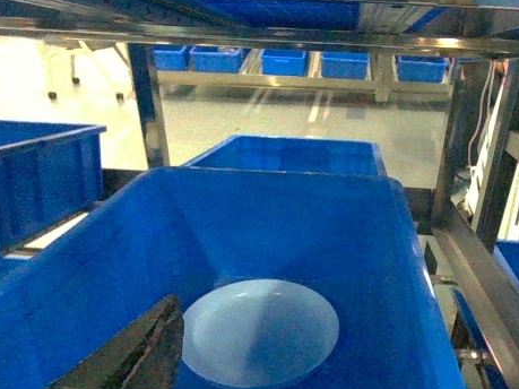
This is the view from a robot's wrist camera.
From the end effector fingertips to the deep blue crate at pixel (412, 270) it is 11.6 in.
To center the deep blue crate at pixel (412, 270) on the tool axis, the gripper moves 2.3 in right and 6.6 in down.
